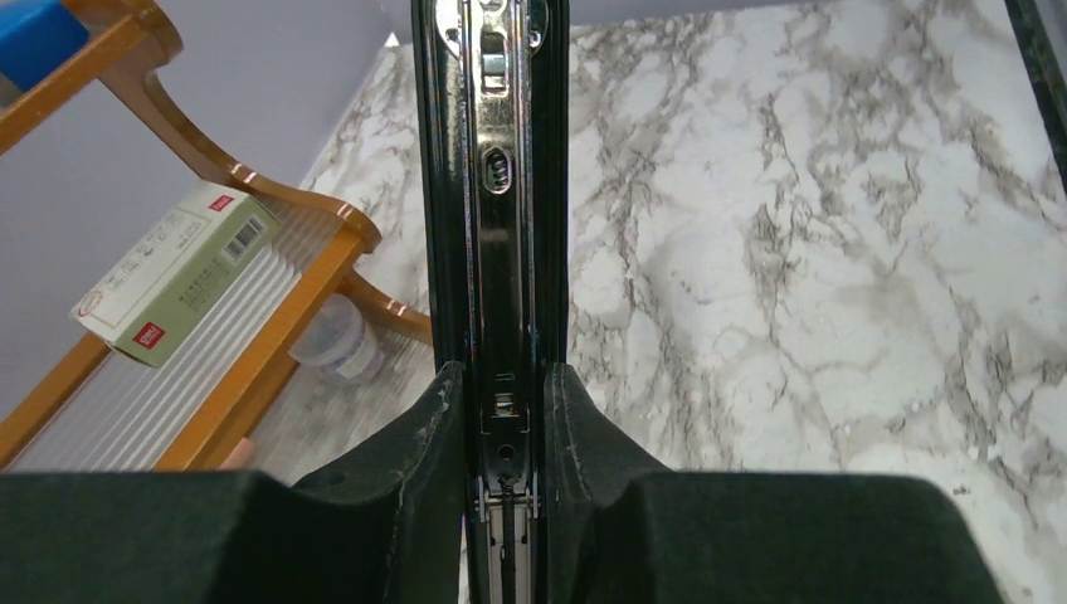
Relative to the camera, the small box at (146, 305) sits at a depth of 29.9 centimeters.
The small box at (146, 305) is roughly 5.9 centimeters across.
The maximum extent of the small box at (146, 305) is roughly 11.1 centimeters.
